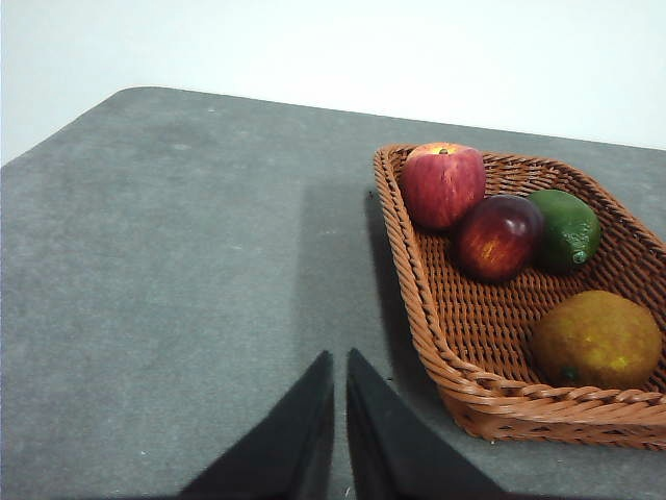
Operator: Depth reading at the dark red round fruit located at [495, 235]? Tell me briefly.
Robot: Estimated at 32.9 cm.
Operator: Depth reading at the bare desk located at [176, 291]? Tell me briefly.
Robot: Estimated at 32.3 cm.
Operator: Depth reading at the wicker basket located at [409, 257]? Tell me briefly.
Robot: Estimated at 27.8 cm.
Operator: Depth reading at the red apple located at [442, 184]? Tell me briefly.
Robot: Estimated at 37.0 cm.
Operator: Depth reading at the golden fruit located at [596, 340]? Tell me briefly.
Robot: Estimated at 25.0 cm.
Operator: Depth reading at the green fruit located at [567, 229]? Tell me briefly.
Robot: Estimated at 35.0 cm.
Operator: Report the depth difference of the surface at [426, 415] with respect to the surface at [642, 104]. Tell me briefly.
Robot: Around -46.3 cm, I think.
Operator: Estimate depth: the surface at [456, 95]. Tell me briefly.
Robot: 71.6 cm.
